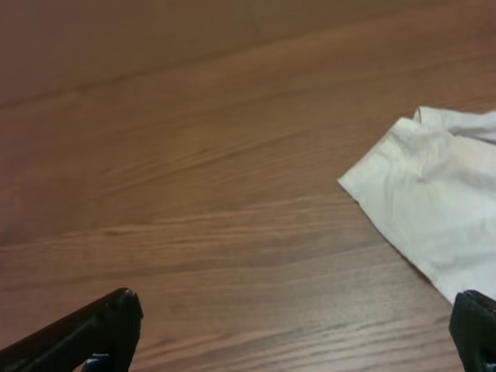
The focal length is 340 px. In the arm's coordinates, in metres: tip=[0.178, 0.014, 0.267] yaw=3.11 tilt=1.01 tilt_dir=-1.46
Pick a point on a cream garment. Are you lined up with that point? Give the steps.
Cream garment: pixel (490, 190)
Spot straight below the gripper: (358, 370)
Error right in the image ~ 0.165 m
Error up in the image ~ 0.178 m
Image right, in the arm's axes = (cos(yaw), sin(yaw)) = (cos(3.11), sin(3.11)) = (-1.000, 0.032)
Image up, in the arm's axes = (-sin(yaw), cos(yaw)) = (-0.032, -1.000)
Move = error right * image right + error up * image up = 0.165 * (-1.000, 0.032) + 0.178 * (-0.032, -1.000) = (-0.171, -0.173) m
Goal = tip + move = (0.178, 0.014) + (-0.171, -0.173) = (0.007, -0.159) m
Distance to move = sqrt((-0.171)**2 + (-0.173)**2) = 0.243 m
Lined up (within 0.02 m)? 0.243 >= 0.02, so no
